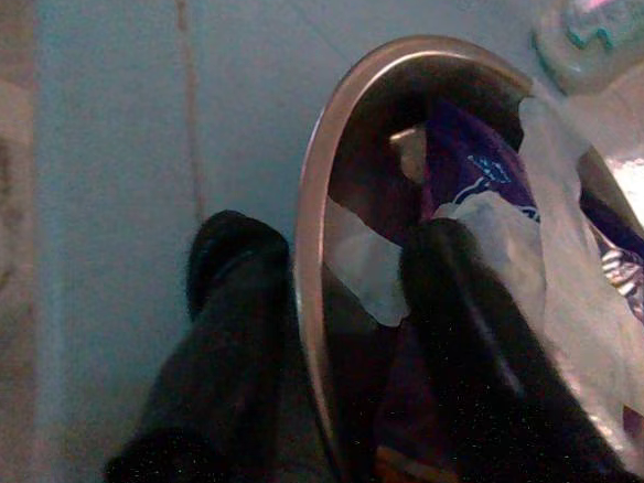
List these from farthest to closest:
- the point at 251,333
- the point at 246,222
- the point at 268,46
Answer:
1. the point at 268,46
2. the point at 246,222
3. the point at 251,333

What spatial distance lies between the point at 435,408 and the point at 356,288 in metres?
0.028

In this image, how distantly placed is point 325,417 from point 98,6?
0.377ft

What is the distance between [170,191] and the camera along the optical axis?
10.5cm

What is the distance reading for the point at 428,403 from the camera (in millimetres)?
84

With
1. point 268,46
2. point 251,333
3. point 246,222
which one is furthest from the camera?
point 268,46

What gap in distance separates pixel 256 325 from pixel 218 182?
0.055 meters

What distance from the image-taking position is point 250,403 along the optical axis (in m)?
0.061

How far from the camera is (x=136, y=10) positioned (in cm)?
11.9

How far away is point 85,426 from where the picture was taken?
0.081m

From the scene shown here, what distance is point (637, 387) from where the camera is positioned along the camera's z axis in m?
0.119

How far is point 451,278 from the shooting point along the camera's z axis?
0.074 m

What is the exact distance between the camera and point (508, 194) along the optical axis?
0.398 ft

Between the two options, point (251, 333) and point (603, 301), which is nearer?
point (251, 333)

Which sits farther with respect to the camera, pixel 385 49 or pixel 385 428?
pixel 385 49

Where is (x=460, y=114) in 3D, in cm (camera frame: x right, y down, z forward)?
(4.1, -3.8, 13.4)

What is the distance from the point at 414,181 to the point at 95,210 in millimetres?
86

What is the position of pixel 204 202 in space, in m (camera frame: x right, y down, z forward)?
(-0.029, -0.010, 0.108)

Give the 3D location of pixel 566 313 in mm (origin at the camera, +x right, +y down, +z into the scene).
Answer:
(60, 18, 111)

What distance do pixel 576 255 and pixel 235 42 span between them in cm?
11.4

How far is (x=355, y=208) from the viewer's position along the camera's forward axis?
116mm

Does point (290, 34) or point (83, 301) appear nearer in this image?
point (83, 301)

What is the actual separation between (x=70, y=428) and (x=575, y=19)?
28.7 centimetres
